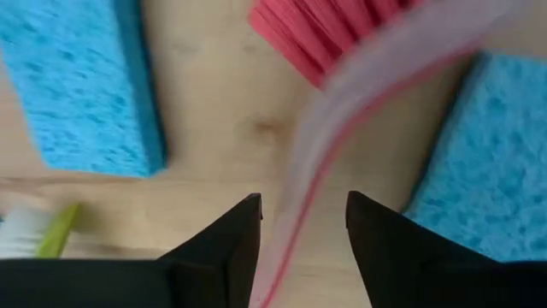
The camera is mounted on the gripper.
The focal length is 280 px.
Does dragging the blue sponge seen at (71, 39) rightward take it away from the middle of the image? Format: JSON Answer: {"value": "no"}
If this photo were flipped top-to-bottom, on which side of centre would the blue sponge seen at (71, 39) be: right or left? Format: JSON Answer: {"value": "left"}
